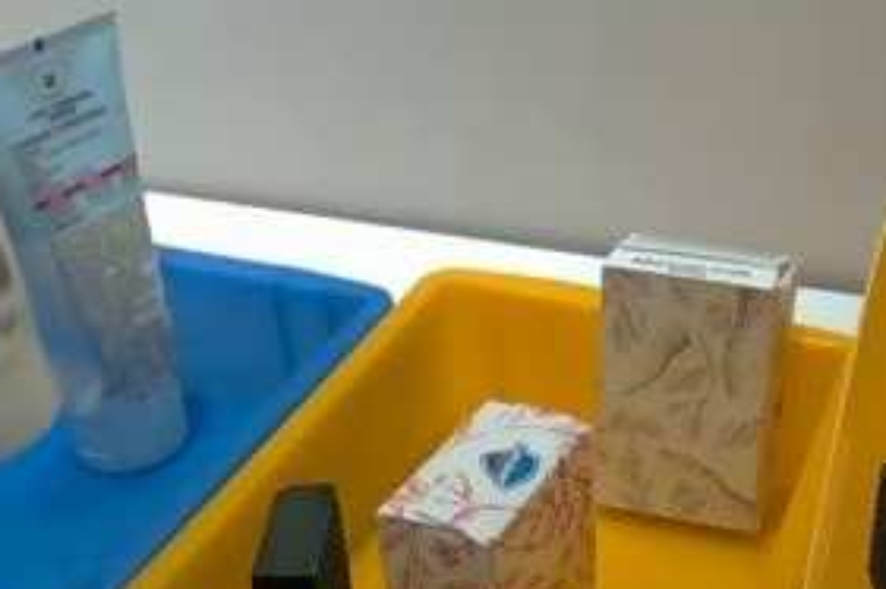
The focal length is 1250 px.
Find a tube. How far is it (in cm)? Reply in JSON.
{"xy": [45, 96], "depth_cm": 43.6}
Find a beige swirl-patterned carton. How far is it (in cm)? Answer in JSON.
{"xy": [487, 537], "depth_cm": 31.7}
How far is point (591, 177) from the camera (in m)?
0.655
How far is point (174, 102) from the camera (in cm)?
71.4
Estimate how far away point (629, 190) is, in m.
0.653
